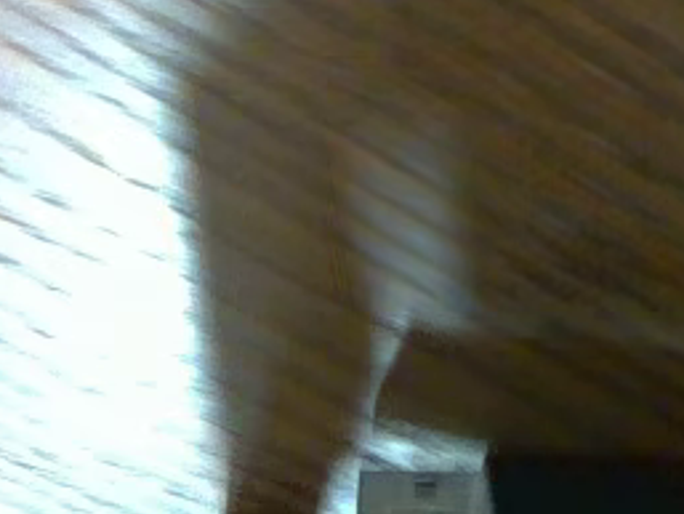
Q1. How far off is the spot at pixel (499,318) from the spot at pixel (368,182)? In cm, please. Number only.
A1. 1.8

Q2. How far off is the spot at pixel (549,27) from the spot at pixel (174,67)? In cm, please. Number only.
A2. 3.1

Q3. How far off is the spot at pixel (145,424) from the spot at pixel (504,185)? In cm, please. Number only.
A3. 4.4

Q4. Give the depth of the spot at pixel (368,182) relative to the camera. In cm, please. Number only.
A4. 7.7

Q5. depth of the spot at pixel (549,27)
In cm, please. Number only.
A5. 6.8

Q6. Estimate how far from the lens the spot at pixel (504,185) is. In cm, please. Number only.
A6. 7.4

